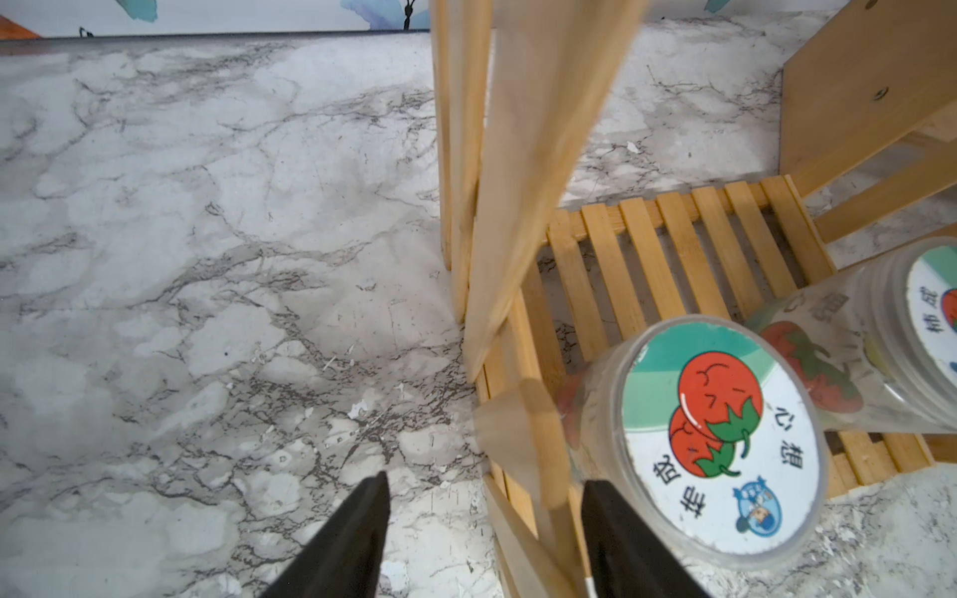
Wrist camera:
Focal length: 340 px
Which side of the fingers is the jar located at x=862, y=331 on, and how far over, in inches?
7.0 inches to the right.
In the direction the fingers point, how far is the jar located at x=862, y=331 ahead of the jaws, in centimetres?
Approximately 7.3 centimetres.
